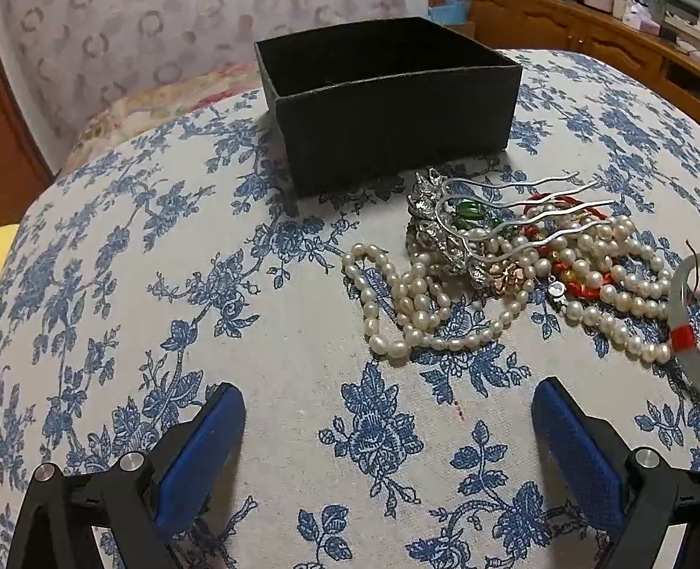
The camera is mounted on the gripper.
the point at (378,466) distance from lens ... 4 inches
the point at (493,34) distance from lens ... 54 inches
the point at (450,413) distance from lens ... 4 inches
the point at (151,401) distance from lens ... 5 inches
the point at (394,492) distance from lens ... 4 inches
